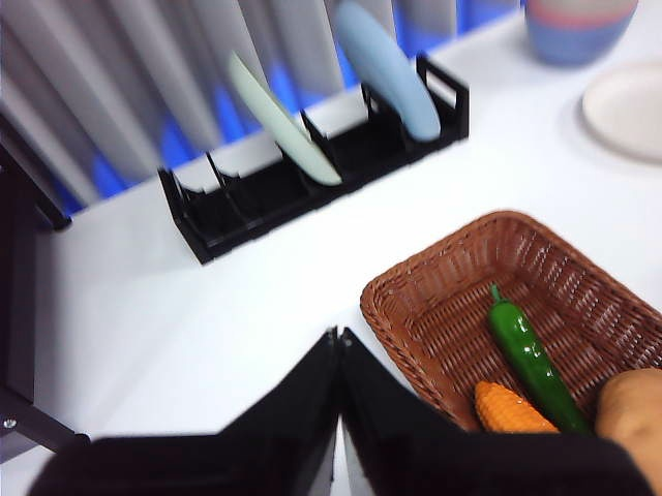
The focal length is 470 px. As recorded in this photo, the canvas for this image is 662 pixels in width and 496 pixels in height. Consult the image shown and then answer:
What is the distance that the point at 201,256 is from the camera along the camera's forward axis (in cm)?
59.6

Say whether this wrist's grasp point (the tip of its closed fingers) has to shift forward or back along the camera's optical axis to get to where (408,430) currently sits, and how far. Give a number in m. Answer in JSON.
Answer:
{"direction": "back", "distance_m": 0.055}

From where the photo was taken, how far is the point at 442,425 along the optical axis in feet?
0.261

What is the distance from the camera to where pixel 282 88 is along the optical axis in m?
0.775

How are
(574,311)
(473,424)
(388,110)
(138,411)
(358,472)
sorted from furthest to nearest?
1. (388,110)
2. (138,411)
3. (574,311)
4. (473,424)
5. (358,472)

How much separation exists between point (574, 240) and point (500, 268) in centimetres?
9.2

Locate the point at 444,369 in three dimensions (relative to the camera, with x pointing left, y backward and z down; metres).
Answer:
(-0.099, -0.443, 0.114)

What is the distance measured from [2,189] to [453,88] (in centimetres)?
60.2

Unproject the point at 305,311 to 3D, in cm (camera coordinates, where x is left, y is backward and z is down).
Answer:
(3.7, -52.7, 7.1)

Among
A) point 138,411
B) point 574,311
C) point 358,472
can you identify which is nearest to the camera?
point 358,472

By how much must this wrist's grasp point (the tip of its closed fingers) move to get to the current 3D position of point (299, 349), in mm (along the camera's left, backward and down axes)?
(42, -364, 80)

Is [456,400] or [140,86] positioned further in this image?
[140,86]

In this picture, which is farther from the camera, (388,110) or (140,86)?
(140,86)

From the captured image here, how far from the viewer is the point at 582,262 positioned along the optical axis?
41.9 centimetres

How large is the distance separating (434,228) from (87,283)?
46.0 cm

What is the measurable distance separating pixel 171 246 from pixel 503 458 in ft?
2.092

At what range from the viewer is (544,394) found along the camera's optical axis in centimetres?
38.3

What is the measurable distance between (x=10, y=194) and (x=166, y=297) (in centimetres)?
24.1

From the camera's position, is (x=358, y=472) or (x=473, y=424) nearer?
(x=358, y=472)

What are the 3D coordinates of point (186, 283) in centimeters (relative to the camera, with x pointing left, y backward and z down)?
(19.1, -59.2, 4.4)

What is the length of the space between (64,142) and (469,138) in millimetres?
582

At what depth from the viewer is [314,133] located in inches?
24.23

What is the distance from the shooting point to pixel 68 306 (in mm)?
607

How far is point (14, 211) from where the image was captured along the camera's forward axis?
0.571 metres

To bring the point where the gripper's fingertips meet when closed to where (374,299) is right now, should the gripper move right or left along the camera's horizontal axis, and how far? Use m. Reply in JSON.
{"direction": "right", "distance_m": 0.034}

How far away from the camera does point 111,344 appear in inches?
21.75

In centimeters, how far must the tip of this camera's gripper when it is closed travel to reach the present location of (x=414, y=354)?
28.5
